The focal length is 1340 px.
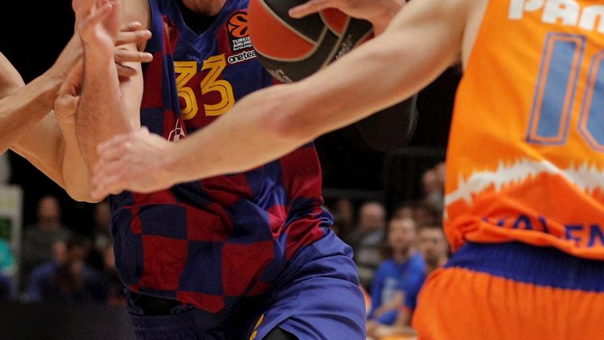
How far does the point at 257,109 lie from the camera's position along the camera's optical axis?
3.08 metres

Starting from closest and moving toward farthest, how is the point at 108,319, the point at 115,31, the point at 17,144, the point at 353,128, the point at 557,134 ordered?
the point at 557,134, the point at 115,31, the point at 17,144, the point at 108,319, the point at 353,128

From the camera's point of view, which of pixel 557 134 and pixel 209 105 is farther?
pixel 209 105

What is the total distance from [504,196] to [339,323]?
155 centimetres

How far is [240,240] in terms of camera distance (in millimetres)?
4368

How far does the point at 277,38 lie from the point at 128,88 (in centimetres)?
52

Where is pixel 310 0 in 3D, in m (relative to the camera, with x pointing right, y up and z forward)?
(0.03, 0.49, 3.88)

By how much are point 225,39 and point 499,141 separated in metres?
1.81

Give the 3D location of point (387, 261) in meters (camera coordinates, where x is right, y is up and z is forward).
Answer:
(0.65, -0.70, 10.39)

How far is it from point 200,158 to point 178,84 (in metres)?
1.32

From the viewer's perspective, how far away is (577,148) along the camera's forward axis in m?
2.83

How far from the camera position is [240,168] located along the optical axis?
126 inches

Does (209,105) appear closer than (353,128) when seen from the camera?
Yes

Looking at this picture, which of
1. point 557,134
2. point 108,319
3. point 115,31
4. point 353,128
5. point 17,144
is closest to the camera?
point 557,134

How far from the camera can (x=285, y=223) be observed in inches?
178

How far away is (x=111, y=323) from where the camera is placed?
1116 centimetres

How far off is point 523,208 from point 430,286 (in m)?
0.30

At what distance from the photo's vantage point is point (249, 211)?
439 centimetres

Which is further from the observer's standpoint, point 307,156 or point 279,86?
point 307,156

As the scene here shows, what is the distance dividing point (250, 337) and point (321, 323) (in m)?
0.23

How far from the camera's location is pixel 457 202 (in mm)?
3033

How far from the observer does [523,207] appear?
287 centimetres

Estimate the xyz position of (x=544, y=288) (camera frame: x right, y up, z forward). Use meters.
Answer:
(0.50, -0.24, 2.83)
